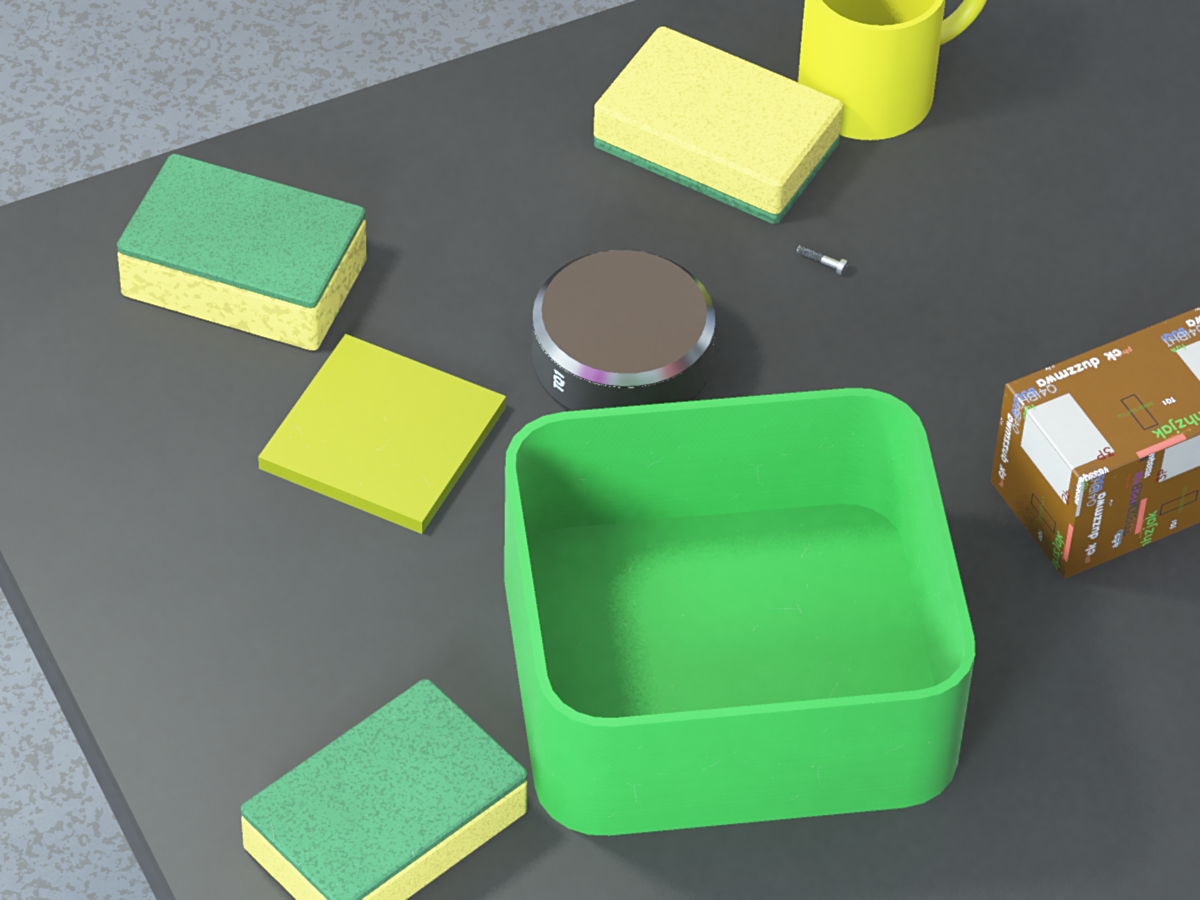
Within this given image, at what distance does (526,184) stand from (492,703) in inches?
12.38

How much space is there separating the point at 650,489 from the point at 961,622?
18.1cm

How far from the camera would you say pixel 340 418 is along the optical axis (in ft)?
6.245

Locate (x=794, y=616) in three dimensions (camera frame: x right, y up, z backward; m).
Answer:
(0.087, -0.074, -1.843)

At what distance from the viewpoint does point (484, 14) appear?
3037 mm

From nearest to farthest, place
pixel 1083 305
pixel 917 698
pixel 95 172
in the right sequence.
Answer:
pixel 917 698 → pixel 1083 305 → pixel 95 172

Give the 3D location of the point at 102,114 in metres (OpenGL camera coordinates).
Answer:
(-0.357, 0.241, -2.961)

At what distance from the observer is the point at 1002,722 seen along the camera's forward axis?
1.812m

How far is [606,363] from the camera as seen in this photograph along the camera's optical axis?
1894 millimetres

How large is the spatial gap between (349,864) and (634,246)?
40.1cm

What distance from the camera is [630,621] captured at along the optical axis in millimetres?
1839

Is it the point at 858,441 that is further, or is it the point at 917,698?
the point at 858,441

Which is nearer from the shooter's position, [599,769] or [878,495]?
[599,769]

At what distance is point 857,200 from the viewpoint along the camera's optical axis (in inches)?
79.22

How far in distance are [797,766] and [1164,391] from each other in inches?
9.94

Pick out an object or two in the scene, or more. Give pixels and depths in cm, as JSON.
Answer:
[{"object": "tile", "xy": [382, 433], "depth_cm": 189.8}, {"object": "bolt", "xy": [824, 260], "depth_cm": 197.9}]

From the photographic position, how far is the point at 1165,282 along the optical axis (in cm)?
198.2

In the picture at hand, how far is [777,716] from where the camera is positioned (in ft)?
5.634
